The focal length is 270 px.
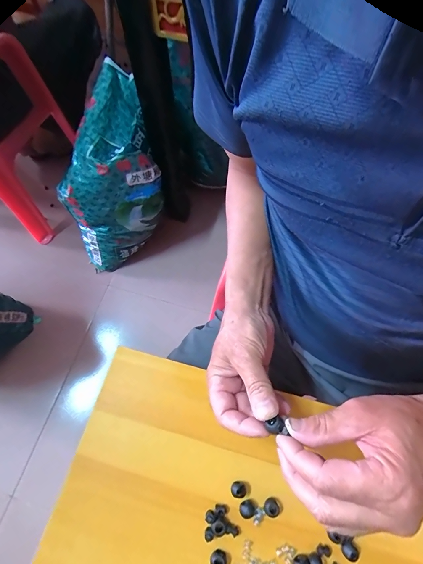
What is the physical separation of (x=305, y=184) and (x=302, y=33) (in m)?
0.090

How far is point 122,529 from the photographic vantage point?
0.277 m

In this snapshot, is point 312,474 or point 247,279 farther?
point 247,279

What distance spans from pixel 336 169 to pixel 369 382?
1.015 feet

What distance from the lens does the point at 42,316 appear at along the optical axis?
87.3cm

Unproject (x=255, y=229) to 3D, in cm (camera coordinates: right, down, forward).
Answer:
(5.6, -6.7, 34.5)

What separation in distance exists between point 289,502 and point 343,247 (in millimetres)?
268

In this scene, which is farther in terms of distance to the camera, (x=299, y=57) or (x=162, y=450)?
(x=162, y=450)

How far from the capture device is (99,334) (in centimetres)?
82.7

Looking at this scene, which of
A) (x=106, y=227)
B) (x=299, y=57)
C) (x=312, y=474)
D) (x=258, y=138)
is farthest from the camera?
(x=106, y=227)

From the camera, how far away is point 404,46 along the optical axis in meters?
0.127

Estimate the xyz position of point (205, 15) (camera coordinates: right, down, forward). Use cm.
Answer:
(-0.4, -17.9, 18.2)

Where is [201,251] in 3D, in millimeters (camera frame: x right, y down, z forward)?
(-34, -104, 924)

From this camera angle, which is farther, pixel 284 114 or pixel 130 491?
pixel 130 491

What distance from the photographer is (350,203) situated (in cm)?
20.1

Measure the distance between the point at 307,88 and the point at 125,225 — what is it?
681 mm

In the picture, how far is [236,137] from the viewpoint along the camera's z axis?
0.909ft

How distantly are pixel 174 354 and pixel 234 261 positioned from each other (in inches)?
6.87

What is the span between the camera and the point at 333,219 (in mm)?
220

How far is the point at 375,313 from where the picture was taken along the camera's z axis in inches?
10.49

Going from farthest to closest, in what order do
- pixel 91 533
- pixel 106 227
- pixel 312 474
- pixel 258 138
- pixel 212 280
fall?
1. pixel 212 280
2. pixel 106 227
3. pixel 91 533
4. pixel 258 138
5. pixel 312 474

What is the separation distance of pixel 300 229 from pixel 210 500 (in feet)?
0.967

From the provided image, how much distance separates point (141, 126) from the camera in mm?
644
